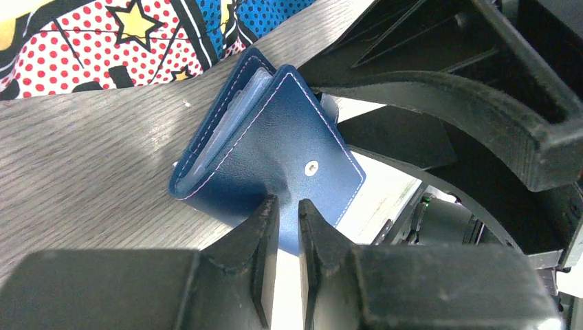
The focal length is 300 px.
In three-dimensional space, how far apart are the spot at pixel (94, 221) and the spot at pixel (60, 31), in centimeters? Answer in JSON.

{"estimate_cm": 6.3}

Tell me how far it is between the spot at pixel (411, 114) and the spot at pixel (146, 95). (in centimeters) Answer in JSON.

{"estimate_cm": 13.2}

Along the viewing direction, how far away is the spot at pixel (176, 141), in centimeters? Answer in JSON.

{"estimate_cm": 12.3}

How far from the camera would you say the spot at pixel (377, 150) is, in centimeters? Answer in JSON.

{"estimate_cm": 16.3}

